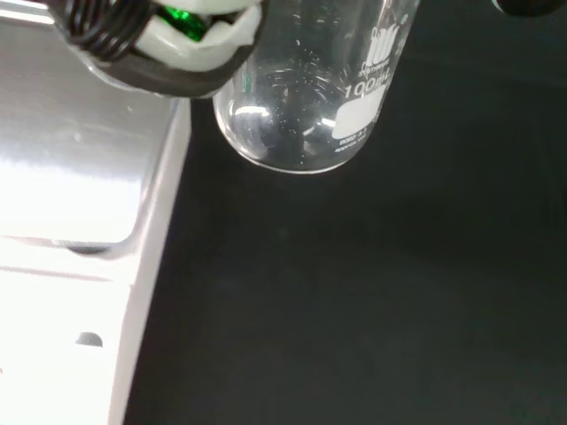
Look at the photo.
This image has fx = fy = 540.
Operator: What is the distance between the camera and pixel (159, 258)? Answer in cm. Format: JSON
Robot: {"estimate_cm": 29.2}
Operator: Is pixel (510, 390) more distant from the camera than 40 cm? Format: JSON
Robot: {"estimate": false}
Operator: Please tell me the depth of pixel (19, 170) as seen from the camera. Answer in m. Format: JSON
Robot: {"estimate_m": 0.246}
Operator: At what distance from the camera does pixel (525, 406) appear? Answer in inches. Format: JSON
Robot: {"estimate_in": 10.9}
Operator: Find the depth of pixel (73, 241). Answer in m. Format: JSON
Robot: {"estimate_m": 0.228}
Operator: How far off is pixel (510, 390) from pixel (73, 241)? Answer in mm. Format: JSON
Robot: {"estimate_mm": 225}
